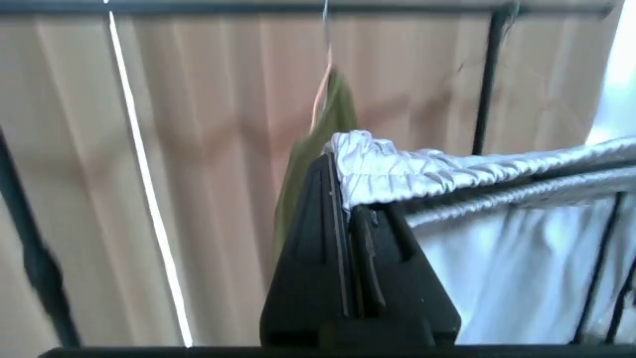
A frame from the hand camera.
What is the depth value of the spot at (91, 122)?
Options: 33.4 cm | 51.1 cm | 78.1 cm | 21.9 cm
51.1 cm
Please tell me the depth of the spot at (498, 127) as seen from the camera.
Options: 83.0 cm | 46.5 cm
83.0 cm
Depth reading at the spot at (380, 57)?
Options: 36.4 cm | 20.3 cm | 65.0 cm | 11.4 cm
65.0 cm
Identify the one closer to the camera: the spot at (170, 161) or the spot at (443, 77).
Options: the spot at (170, 161) | the spot at (443, 77)
the spot at (170, 161)
is the spot at (264, 103) closer than 100 cm to the camera
Options: Yes | No
Yes
